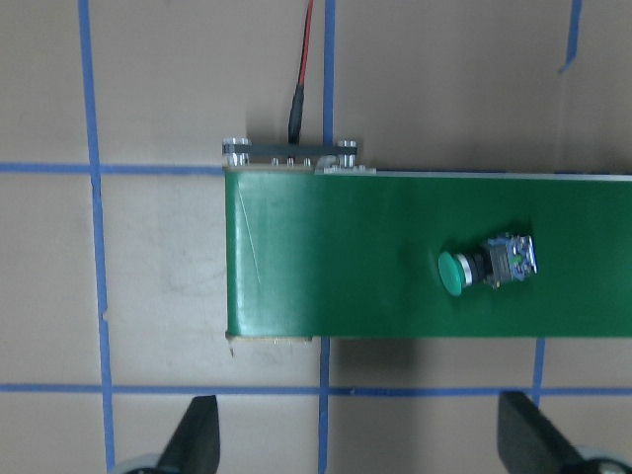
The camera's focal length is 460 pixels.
Check whether the distance from the camera to point (214, 198) exceeds 30 cm.
Answer:
Yes.
How long would a straight line from point (500, 136) to point (347, 420) be? Use a full sentence.
Answer:
The estimated distance from point (347, 420) to point (500, 136) is 35.2 cm.
So how far is point (180, 202) from point (582, 151)? Use a full sentence.
Answer:
Point (180, 202) and point (582, 151) sit about 42.4 cm from each other.
Please compute the straight-line distance between point (214, 198) and point (598, 241). Use a full sentence.
Answer:
The segment joining point (214, 198) and point (598, 241) has a length of 37.1 cm.
What's the camera depth reading for point (582, 151)? Use a full sentence.
Answer:
In camera coordinates, point (582, 151) has a depth of 47.9 cm.
What is the depth value of point (140, 182)? Use a full sentence.
Answer:
Point (140, 182) sits 47.4 cm from the camera.
